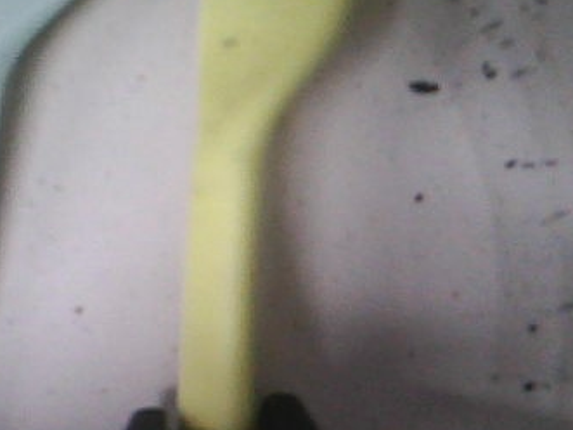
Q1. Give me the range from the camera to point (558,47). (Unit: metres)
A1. approximately 0.125 metres

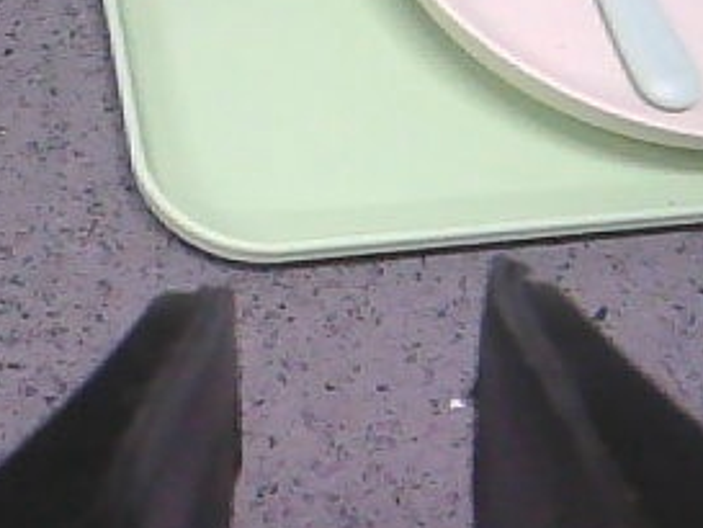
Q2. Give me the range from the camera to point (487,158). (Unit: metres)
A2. approximately 0.376 metres

